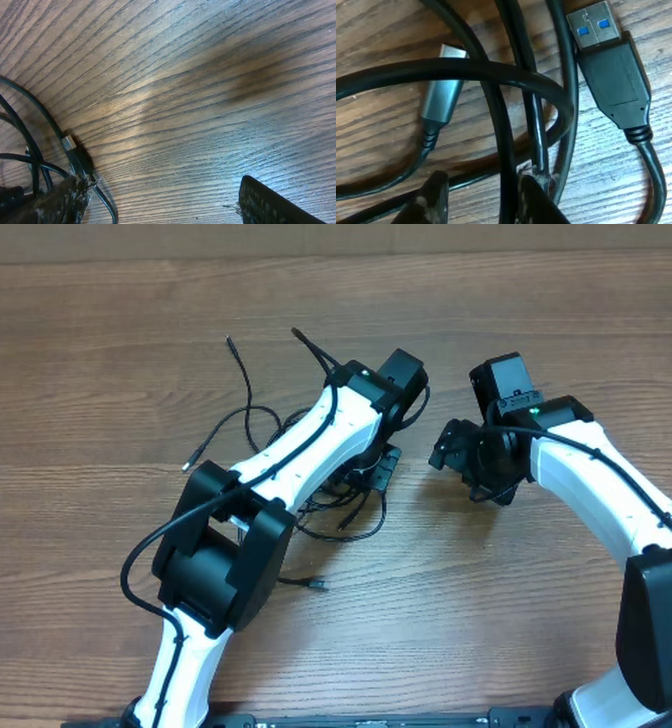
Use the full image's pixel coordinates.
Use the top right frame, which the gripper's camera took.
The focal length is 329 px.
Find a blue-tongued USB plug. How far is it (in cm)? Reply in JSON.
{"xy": [607, 53], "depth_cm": 9.6}
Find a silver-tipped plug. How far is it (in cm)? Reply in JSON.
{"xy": [440, 99], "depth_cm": 10.7}
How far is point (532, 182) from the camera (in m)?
0.08
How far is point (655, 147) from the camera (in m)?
0.12
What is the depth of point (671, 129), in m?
0.11
